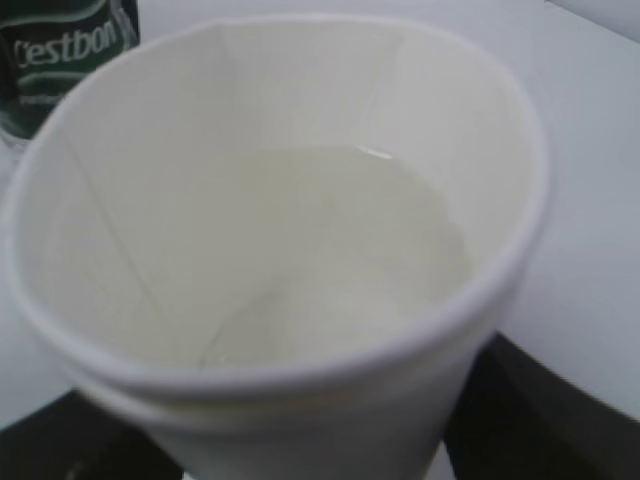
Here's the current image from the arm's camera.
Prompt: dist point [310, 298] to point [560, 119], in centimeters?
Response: 21.4 cm.

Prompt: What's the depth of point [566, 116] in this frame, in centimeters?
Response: 28.8 cm.

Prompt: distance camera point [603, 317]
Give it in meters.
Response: 0.187 m.

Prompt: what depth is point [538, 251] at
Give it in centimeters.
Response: 21.4 cm.

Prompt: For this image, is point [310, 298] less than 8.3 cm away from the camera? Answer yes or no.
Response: No.

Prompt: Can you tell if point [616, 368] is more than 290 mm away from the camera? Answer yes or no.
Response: No.

